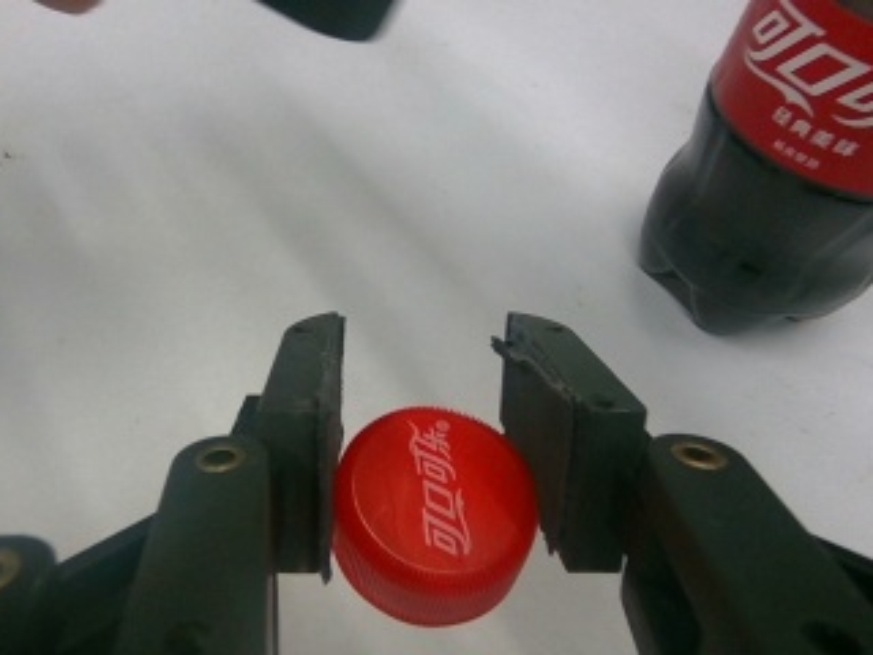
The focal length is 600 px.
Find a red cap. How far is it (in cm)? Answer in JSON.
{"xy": [435, 514], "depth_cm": 7.8}
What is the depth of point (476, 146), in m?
0.228
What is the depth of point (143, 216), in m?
0.220
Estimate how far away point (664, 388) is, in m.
0.173
